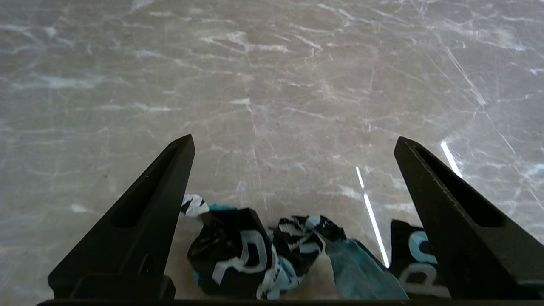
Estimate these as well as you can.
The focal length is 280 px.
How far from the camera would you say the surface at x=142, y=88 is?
8.8 inches
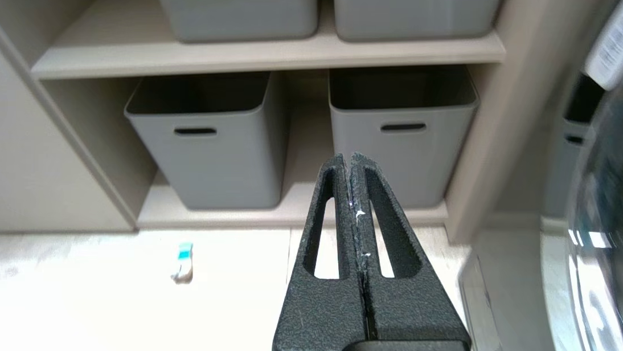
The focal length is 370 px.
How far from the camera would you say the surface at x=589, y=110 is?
13.9 inches
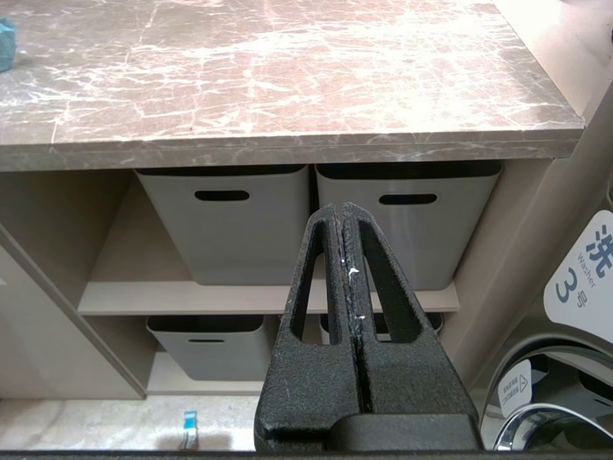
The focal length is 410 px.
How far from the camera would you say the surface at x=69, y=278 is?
30.0 inches
